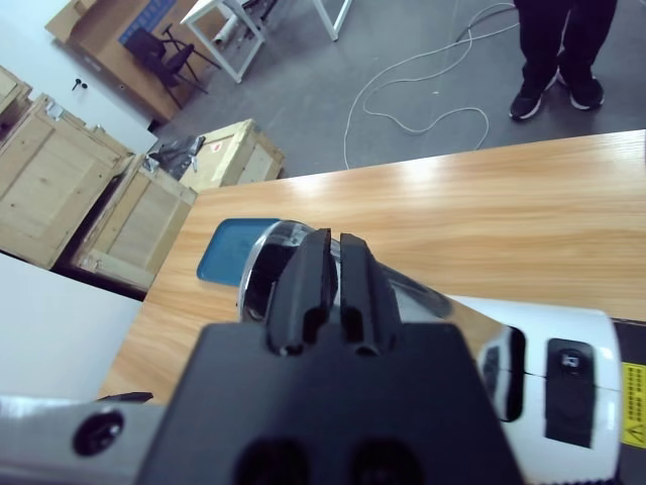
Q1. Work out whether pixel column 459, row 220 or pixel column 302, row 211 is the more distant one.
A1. pixel column 302, row 211

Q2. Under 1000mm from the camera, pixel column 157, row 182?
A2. no

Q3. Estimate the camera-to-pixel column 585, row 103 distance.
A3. approx. 1167mm

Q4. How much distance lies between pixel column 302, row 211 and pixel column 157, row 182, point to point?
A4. approx. 1420mm

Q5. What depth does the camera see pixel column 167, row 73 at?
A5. approx. 3578mm

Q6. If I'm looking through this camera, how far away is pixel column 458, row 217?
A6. approx. 457mm

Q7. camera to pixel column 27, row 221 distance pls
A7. approx. 1208mm

